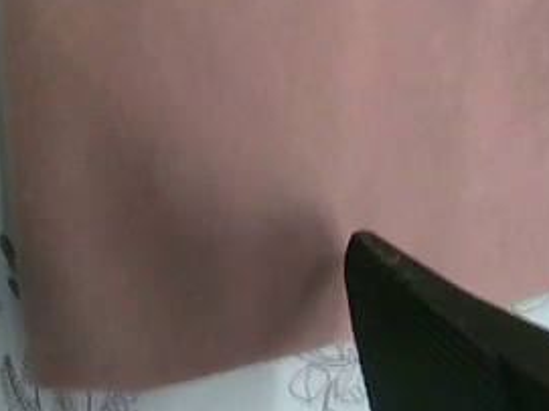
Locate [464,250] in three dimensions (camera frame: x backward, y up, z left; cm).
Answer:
(-17.9, -0.9, -4.0)

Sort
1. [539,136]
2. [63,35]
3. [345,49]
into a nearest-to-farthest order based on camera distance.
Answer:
[63,35] → [345,49] → [539,136]

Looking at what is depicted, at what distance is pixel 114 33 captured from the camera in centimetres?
13.4

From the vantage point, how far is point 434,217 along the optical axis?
0.568ft

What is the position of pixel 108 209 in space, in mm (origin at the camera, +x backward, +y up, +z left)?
(-145, -1, 31)

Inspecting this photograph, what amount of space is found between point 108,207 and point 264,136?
32mm

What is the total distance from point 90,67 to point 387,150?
0.205 ft

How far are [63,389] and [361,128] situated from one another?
7.7 centimetres

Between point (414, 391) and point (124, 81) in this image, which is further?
point (124, 81)

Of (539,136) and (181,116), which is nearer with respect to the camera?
(181,116)

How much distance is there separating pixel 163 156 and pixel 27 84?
1.09 inches

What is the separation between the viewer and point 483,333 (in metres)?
0.100

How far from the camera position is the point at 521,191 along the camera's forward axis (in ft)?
0.588

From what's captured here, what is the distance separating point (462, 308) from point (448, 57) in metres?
0.070

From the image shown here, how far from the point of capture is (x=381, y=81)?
0.159m

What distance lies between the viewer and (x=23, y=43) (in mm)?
134

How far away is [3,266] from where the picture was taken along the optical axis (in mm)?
152

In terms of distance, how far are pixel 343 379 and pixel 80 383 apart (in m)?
0.065

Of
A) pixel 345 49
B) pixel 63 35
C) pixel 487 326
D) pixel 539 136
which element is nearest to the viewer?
pixel 487 326

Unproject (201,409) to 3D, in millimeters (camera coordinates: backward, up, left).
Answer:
(-178, -45, 16)

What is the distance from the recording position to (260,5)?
14.3 cm

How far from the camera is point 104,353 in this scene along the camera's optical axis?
15.2cm

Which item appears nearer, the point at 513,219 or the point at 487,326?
the point at 487,326
